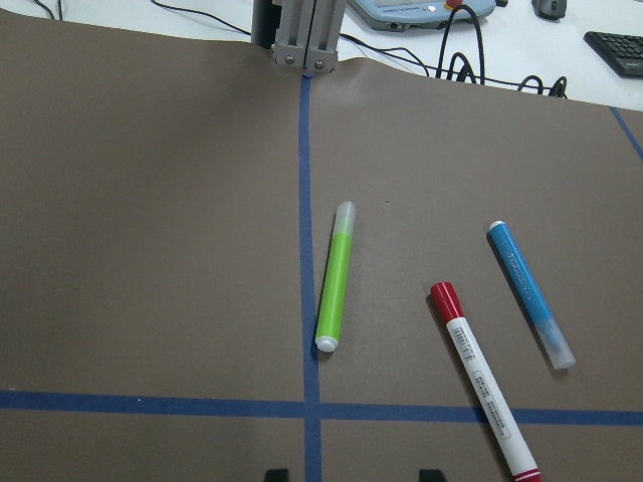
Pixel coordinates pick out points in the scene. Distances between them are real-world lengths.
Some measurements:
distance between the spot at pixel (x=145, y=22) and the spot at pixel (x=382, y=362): 0.66 m
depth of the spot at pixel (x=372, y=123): 0.48 m
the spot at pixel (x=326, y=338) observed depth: 0.31 m
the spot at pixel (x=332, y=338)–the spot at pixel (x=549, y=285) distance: 0.20 m
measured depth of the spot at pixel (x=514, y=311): 0.37 m
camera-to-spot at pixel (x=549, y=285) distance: 0.39 m
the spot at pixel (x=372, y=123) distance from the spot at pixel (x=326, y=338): 0.26 m
